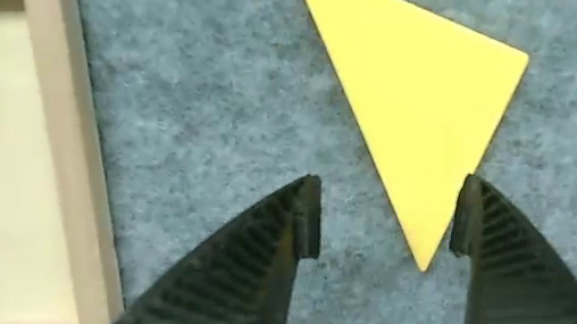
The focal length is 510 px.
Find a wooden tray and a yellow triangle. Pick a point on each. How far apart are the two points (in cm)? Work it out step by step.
Wooden tray: at (48, 267), depth ≈ 15.6 cm
Yellow triangle: at (428, 83), depth ≈ 13.8 cm
Difference across the image ≈ 12.6 cm
Depth difference = 15.6 - 13.8 = 1.8 cm
Distance = √(difference across the image² + depth difference²) = √(12.6² + 1.8²) = 12.7 cm
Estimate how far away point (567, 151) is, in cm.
14.6
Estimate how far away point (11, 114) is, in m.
0.147
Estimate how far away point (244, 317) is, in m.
0.081
